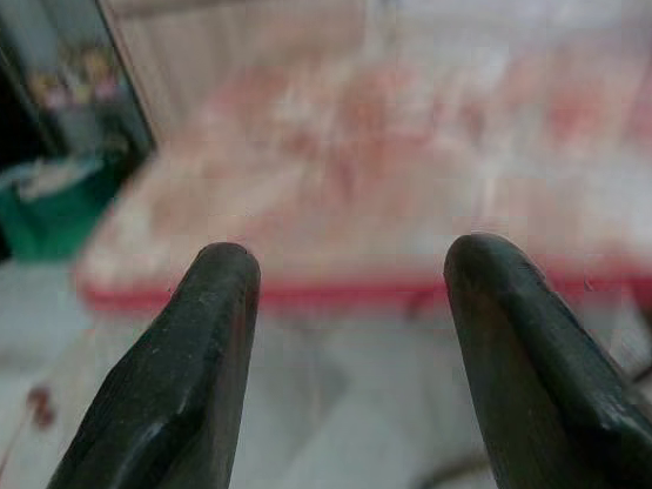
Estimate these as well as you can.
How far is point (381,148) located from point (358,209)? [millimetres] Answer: Straight line: 63 mm.
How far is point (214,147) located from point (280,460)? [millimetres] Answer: Straight line: 772 mm.
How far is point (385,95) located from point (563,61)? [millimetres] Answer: Straight line: 129 mm.
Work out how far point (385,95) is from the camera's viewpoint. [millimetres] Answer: It's 340 mm away.
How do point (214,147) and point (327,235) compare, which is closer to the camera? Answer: Point (327,235), by the look of it.
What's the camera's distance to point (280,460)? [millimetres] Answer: Its depth is about 921 mm.
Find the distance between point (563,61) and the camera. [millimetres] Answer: It's roughly 339 mm from the lens.
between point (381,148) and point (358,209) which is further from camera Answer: The farther one is point (381,148).
